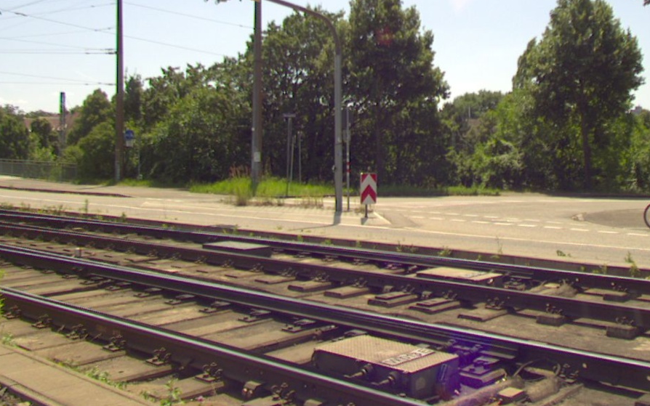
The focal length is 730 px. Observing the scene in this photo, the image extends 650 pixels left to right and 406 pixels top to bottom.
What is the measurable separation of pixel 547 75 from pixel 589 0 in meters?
4.77

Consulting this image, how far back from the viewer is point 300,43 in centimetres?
4263

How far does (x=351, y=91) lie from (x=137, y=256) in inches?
1178

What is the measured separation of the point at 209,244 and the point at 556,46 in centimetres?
3115

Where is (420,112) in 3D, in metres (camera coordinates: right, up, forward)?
(6.01, 5.55, 44.84)

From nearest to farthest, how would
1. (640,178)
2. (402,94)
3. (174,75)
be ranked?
(402,94), (640,178), (174,75)

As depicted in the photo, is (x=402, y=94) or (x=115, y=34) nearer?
(x=402, y=94)

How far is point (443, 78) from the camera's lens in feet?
134

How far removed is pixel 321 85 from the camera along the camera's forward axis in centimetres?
4031

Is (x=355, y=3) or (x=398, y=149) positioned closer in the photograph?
(x=355, y=3)

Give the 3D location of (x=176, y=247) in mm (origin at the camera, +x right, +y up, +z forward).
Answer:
(-2526, -718, 12755)

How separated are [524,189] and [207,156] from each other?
17832 mm

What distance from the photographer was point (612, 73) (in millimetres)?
37810

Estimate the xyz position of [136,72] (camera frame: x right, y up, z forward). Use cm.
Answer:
(-1201, 815, 4685)

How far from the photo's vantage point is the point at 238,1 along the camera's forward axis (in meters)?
17.1

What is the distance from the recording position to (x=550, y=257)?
37.2 feet

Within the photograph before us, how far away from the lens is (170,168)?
41.9 metres

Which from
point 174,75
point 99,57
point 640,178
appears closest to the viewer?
point 640,178

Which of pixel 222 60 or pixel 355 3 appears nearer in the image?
pixel 355 3

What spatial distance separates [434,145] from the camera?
45.7 meters

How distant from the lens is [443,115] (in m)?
45.9

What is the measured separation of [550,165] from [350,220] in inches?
1134

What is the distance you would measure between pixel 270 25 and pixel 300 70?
3.29 metres
